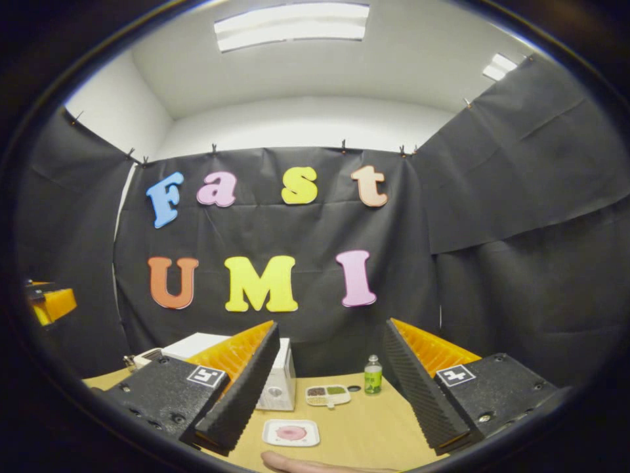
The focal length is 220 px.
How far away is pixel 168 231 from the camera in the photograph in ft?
3.003

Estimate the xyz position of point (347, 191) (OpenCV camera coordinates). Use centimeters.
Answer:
(16.6, -26.5, 105.6)

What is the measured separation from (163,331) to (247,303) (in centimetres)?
52.0

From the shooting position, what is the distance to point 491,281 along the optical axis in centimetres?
55.5

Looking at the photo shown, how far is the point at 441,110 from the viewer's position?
5.219ft

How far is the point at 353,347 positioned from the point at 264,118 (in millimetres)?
1836

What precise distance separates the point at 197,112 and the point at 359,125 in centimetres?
151.9

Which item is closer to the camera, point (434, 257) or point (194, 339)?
point (194, 339)

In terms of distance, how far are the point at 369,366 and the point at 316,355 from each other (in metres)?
0.344

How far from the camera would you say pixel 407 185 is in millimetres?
1078

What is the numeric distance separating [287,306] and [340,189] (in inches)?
27.76

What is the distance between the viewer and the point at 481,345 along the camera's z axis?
20.57 inches

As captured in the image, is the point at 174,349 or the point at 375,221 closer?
the point at 174,349

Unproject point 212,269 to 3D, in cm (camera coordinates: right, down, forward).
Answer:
(-49.2, 17.3, 91.3)

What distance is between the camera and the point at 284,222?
0.993 m

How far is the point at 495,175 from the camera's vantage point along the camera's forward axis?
1.749 feet

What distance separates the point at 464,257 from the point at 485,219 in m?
0.211

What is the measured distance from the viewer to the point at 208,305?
0.861 meters

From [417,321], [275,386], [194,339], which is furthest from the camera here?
[417,321]

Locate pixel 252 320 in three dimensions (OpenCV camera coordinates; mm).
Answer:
(-290, 433, 866)

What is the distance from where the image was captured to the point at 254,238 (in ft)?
3.164

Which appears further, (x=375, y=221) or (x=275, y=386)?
(x=375, y=221)

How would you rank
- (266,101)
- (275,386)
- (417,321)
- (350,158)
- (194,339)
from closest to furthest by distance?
(275,386) < (194,339) < (417,321) < (350,158) < (266,101)
